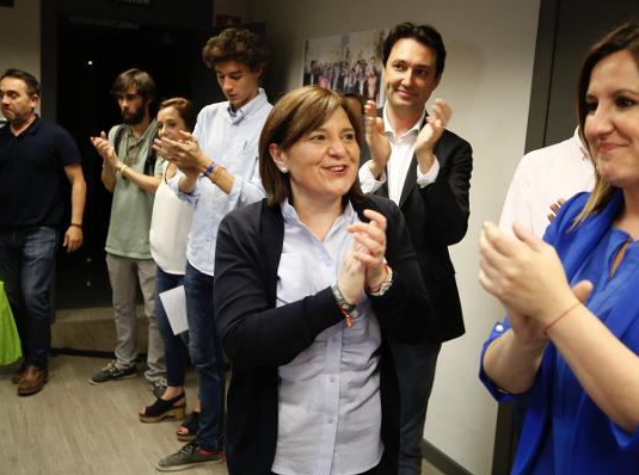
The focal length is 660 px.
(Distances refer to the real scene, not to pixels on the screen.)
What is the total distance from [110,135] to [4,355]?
138 cm

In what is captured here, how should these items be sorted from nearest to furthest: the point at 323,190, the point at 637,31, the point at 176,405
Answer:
1. the point at 637,31
2. the point at 323,190
3. the point at 176,405

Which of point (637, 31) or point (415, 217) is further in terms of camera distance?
point (415, 217)

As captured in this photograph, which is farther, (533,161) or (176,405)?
(176,405)

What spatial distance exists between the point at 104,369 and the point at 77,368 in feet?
0.74

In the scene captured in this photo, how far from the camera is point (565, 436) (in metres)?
0.98

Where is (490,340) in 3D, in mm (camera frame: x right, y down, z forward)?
(303, 183, 1167)

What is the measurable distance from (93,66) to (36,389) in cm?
297

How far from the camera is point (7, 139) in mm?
3765

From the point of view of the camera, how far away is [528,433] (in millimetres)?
1079

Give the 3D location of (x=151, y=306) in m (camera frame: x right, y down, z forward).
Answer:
(-0.96, 0.39, 3.80)

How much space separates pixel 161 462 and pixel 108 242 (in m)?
1.42

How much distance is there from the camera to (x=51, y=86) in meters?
4.73

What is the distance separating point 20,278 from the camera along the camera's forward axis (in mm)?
3883

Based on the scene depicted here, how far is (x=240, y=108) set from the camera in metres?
2.88

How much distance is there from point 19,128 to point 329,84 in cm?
179

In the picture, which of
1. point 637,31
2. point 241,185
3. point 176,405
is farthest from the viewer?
point 176,405

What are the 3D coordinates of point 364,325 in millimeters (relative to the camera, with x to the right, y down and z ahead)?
(105, 203, 1533)

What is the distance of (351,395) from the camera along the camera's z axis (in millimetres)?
1516

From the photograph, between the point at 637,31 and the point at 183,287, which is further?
the point at 183,287

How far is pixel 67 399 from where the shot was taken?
3687 millimetres

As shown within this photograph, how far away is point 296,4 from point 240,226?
10.9 ft

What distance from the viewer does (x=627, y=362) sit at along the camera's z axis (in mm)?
836
